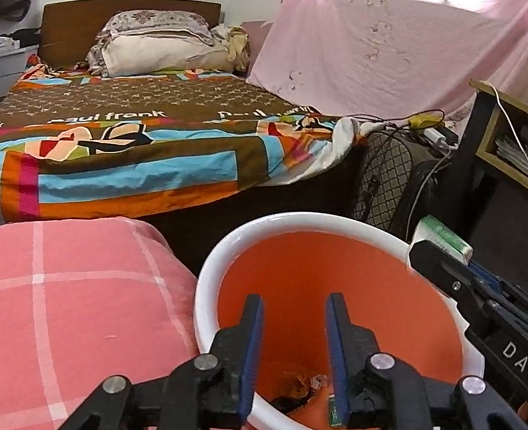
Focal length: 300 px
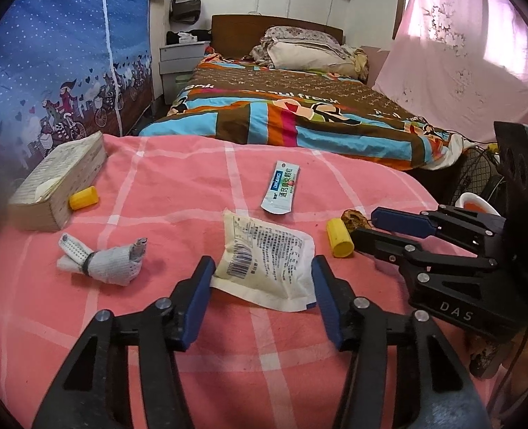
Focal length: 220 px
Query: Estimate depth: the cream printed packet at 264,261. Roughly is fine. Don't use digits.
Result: five inches
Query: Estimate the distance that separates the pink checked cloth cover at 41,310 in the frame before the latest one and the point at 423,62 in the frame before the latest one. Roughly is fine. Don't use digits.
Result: forty-six inches
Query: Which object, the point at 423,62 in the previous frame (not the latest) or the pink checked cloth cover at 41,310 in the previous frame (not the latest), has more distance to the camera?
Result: the point at 423,62 in the previous frame (not the latest)
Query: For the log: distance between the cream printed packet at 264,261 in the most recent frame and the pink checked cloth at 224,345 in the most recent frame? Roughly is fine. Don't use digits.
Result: two inches
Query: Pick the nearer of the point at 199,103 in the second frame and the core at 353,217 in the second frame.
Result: the core at 353,217 in the second frame
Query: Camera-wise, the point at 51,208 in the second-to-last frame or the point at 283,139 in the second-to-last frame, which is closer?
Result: the point at 51,208 in the second-to-last frame
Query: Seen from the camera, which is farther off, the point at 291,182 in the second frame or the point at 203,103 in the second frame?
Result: the point at 203,103 in the second frame
